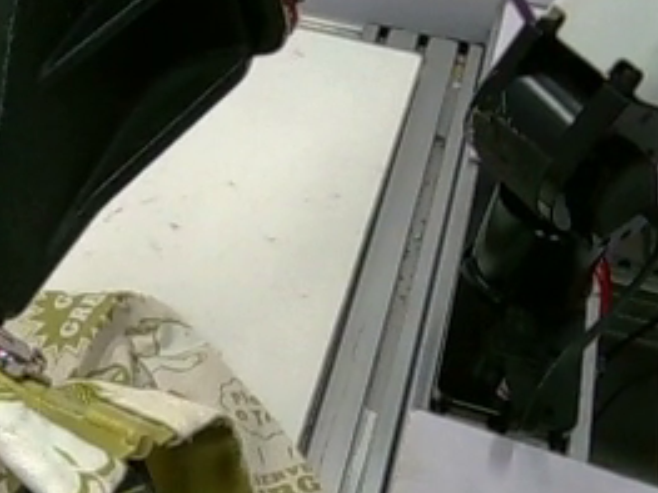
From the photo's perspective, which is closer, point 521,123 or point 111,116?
point 111,116

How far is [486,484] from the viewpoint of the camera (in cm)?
48.0

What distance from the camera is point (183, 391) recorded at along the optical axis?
47.6 centimetres

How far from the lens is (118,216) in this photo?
1.877 feet

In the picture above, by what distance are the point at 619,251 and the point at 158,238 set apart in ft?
0.831

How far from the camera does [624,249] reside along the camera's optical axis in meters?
0.573

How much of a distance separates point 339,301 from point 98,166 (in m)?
0.388

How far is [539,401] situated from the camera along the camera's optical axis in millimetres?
512

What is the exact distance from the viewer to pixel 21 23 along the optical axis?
5.71 inches

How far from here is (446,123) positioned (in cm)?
69.1

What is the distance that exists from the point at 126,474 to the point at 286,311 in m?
0.418

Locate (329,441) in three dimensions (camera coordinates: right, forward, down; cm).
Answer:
(0.0, 48.6, 9.6)

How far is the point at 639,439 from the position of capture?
0.523 metres

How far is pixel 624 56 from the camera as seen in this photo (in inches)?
17.57

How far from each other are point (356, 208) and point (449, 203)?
60 millimetres

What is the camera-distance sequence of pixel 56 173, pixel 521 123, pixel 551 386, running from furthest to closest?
pixel 551 386, pixel 521 123, pixel 56 173

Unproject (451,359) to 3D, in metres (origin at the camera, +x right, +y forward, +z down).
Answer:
(0.062, 0.527, 0.059)

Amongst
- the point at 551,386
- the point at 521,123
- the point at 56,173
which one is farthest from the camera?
the point at 551,386

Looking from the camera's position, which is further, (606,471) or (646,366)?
(646,366)

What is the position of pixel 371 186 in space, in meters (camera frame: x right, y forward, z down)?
(0.024, 0.626, -0.036)

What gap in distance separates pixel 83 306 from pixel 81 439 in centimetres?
38.7

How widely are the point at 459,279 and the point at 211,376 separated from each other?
6.14 inches
